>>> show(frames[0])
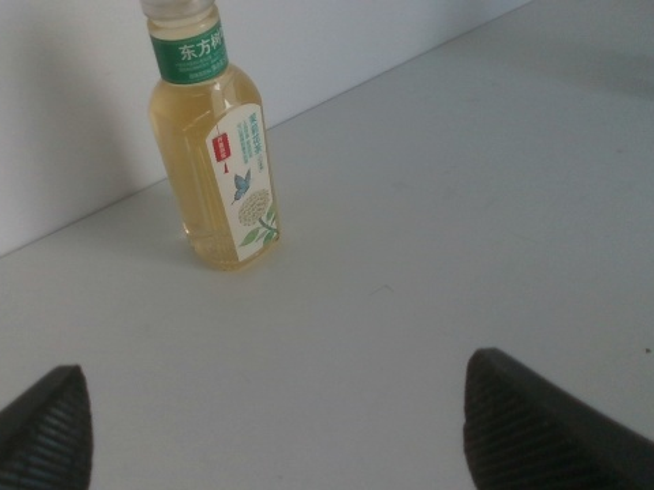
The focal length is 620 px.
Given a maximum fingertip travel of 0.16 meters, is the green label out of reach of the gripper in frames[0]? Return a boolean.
True
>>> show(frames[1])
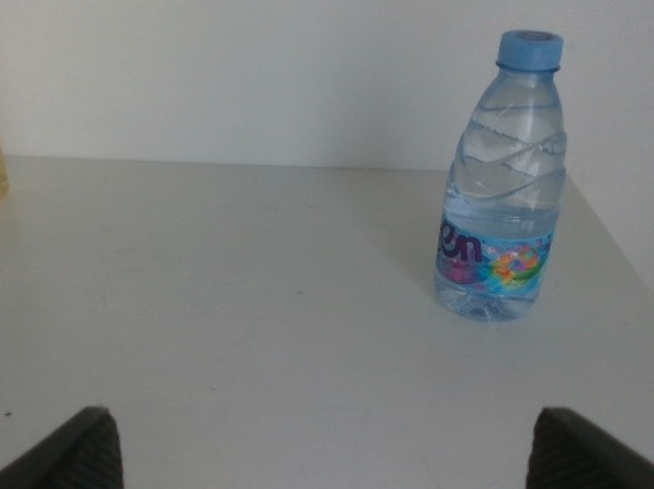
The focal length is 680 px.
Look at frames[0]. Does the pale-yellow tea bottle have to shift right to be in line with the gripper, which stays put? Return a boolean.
True
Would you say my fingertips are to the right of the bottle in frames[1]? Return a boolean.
False
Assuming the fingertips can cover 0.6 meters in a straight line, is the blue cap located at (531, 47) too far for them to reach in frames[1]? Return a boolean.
False
